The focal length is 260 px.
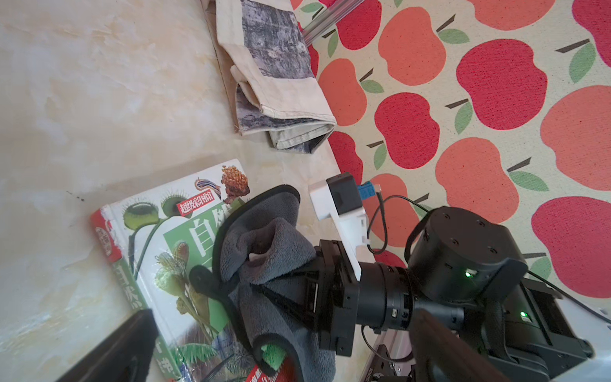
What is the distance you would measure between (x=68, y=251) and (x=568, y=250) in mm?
804

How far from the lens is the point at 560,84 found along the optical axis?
55.2 centimetres

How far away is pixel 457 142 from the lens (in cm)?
64.4

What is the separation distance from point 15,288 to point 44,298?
1.7 centimetres

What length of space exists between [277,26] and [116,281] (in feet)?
1.575

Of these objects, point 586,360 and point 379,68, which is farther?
point 379,68

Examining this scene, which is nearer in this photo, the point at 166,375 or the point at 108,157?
the point at 166,375

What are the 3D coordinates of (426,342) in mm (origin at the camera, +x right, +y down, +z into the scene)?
(39, 46, 93)

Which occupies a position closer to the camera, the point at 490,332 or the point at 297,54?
the point at 490,332

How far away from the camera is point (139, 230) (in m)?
0.213

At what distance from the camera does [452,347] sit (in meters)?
0.081

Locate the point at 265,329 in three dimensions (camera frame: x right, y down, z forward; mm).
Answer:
(-36, 112, 236)

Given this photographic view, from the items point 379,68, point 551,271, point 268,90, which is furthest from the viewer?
point 379,68

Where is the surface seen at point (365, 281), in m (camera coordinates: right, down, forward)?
(0.054, 0.077, 0.257)

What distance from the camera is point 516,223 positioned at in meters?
0.613

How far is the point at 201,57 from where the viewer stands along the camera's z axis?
1.294 ft

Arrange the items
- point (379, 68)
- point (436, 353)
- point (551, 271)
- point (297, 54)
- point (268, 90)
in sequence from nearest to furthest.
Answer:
point (436, 353) → point (268, 90) → point (297, 54) → point (551, 271) → point (379, 68)

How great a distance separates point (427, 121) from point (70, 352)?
0.725m

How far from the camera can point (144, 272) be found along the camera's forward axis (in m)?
0.207

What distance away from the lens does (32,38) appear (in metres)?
0.208

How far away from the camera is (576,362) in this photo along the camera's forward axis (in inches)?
9.03

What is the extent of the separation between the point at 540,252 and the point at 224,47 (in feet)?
2.398

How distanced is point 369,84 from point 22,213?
727 mm
